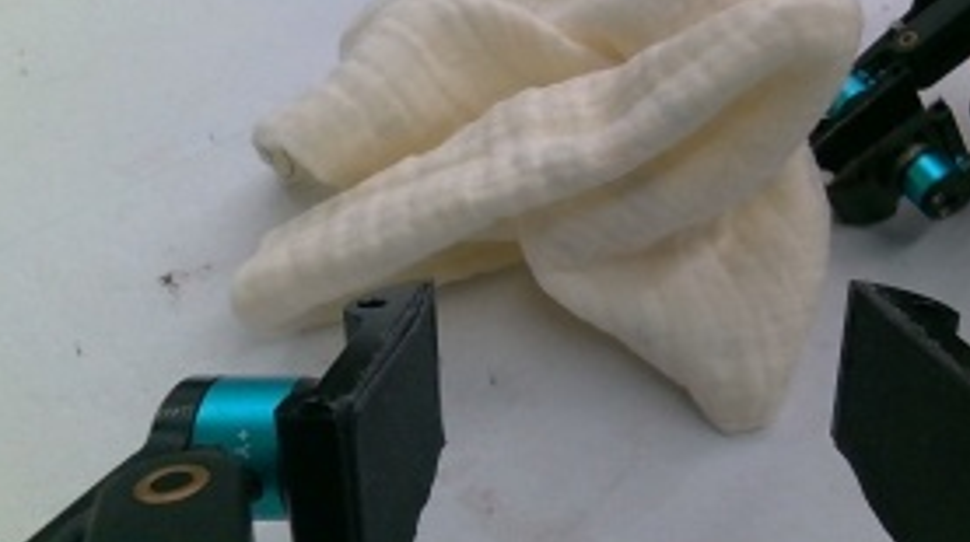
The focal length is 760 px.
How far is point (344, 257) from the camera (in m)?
0.174
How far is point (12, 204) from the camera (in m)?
0.210
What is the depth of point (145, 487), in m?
0.066
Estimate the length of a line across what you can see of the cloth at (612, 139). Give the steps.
Physical size ≈ 12.7 cm
Edges: (329, 77), (821, 186)
Size in the image = √((821 − 329)² + (186 − 77)²) = 504 px
